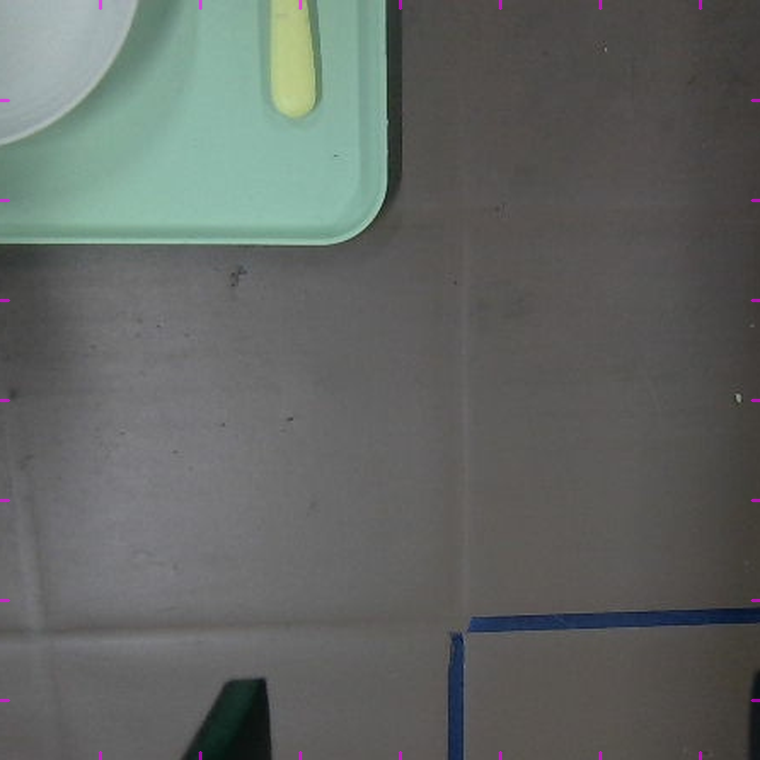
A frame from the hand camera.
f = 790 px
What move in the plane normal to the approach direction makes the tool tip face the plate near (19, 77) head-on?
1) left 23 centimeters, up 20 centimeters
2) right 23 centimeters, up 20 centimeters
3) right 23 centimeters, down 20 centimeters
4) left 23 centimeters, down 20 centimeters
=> 1) left 23 centimeters, up 20 centimeters
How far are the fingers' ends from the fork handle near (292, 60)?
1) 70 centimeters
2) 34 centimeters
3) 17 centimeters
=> 2) 34 centimeters
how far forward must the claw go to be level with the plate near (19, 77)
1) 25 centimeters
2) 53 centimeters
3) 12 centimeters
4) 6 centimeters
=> 1) 25 centimeters
